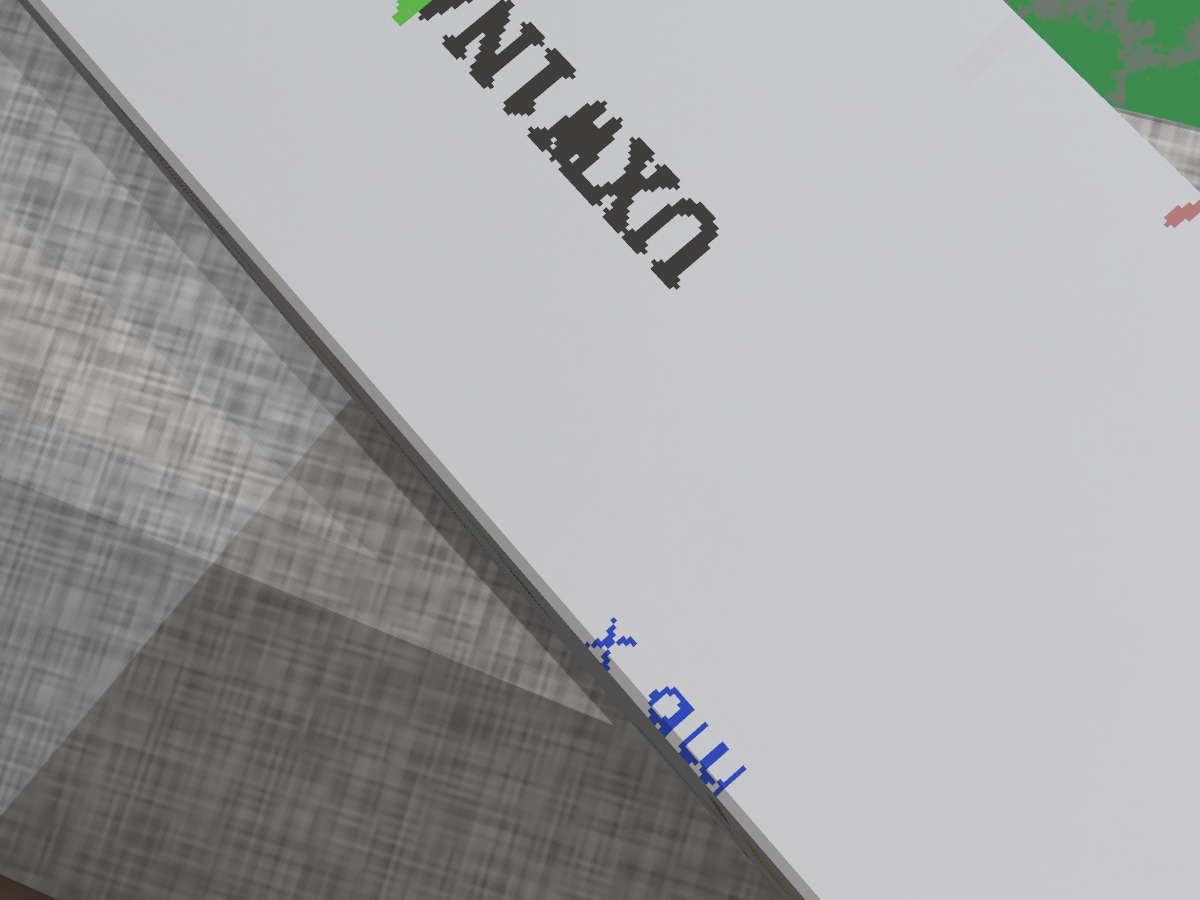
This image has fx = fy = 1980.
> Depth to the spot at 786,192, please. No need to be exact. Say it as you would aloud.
fifteen centimetres
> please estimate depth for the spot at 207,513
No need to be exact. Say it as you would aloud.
forty-four centimetres
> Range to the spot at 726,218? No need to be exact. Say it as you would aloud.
fifteen centimetres
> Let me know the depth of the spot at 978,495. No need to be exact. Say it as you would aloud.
fourteen centimetres
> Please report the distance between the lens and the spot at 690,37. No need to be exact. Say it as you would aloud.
fifteen centimetres
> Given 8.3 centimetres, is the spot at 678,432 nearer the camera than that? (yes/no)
no
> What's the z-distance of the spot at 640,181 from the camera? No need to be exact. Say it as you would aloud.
fifteen centimetres
